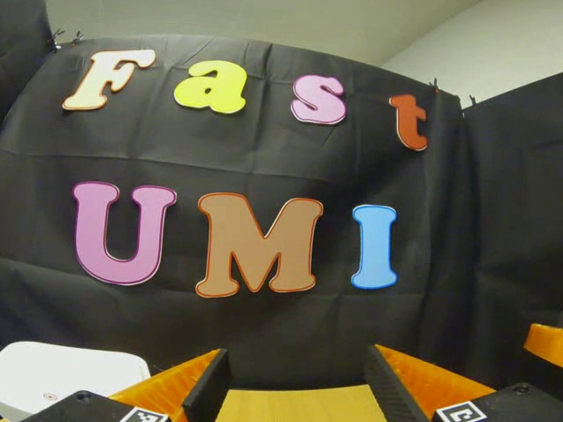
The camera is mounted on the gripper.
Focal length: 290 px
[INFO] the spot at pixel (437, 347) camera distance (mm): 683
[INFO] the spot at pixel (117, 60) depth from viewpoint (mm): 713
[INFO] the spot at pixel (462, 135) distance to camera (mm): 901
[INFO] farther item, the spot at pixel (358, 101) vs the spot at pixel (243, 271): spot at pixel (358, 101)
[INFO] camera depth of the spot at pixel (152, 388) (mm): 87
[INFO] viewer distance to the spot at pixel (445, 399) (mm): 70
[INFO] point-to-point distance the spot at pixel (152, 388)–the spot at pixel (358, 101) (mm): 972
